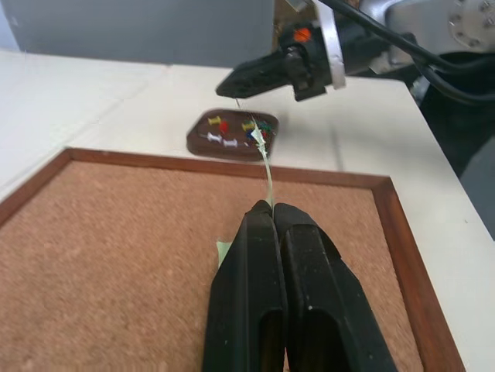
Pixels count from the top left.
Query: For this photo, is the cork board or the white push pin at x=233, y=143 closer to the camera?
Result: the cork board
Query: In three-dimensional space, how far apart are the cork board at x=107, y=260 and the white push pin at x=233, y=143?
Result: 0.16 m
